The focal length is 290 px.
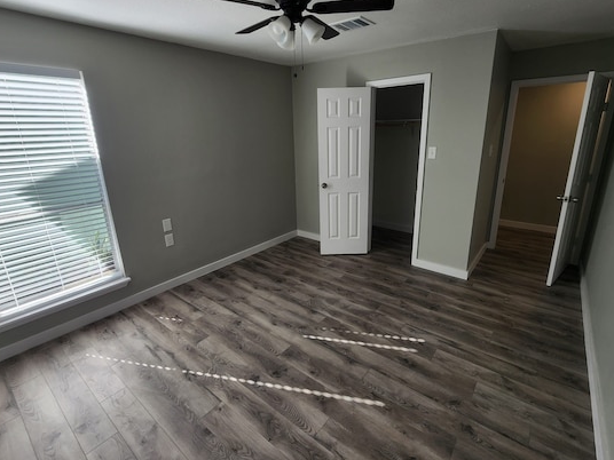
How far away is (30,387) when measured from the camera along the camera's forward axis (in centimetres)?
204

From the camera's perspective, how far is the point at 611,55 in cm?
257

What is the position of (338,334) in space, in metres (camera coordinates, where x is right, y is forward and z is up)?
(0.26, 2.40, -0.84)

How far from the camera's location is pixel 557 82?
9.57 ft

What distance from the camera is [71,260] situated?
8.27 ft

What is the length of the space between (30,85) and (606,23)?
14.7ft

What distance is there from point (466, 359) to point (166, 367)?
2127 mm

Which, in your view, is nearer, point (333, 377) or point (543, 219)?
point (333, 377)

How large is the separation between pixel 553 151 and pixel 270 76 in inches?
164

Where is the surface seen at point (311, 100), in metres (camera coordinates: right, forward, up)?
(0.06, 3.85, 1.79)

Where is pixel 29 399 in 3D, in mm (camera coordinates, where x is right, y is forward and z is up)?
(-1730, 1947, -1053)

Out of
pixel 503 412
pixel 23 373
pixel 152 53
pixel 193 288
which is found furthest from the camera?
pixel 193 288

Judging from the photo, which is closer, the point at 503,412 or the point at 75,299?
the point at 503,412

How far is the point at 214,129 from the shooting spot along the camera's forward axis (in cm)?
323

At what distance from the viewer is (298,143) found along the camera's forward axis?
416 cm

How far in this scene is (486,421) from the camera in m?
1.65

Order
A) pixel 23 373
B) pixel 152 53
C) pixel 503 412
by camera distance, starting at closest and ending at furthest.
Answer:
pixel 503 412, pixel 23 373, pixel 152 53

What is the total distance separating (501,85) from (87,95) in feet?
12.6

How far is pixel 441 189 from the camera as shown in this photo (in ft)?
9.94

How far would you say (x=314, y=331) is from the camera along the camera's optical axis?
8.03 feet

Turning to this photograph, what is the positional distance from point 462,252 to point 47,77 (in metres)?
3.93

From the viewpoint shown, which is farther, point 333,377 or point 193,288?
point 193,288

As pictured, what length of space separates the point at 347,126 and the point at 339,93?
39cm
